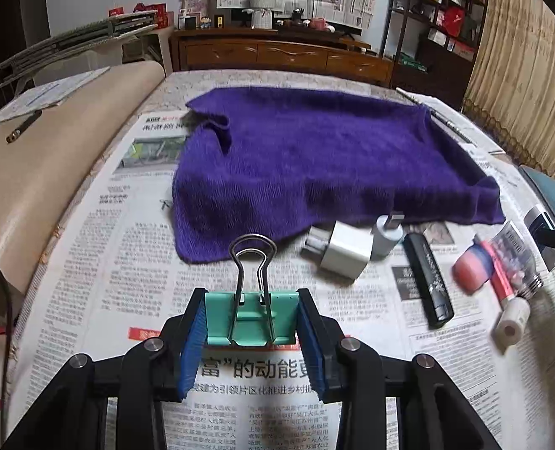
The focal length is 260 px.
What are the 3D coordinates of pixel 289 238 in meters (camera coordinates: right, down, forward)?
(0.009, 0.010, 0.191)

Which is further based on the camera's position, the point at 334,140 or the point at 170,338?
the point at 334,140

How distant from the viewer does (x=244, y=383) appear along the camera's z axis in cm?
12.1

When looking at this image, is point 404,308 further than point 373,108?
No

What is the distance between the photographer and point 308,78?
1.594ft

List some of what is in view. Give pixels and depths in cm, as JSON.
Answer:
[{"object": "newspaper", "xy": [108, 257], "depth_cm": 15.9}, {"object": "charger", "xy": [344, 250], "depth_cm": 15.7}, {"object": "green binder clip", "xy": [250, 318], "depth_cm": 10.7}, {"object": "purple towel", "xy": [318, 155], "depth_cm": 26.2}]

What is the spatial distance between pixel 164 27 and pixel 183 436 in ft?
7.696

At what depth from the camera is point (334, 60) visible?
1.768 m

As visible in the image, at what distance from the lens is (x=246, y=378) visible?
12.2cm

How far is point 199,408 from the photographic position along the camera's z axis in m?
0.107

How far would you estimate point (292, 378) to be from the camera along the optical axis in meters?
0.125

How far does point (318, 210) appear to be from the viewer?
184 millimetres

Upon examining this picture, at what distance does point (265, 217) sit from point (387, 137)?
0.245 meters

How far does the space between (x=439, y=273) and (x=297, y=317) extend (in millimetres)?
134

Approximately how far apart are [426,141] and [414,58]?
2692 mm

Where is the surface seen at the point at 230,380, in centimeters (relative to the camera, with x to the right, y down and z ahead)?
(-2.4, 8.5, 12.0)

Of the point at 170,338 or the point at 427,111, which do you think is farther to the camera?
the point at 427,111

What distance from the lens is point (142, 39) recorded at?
1372mm
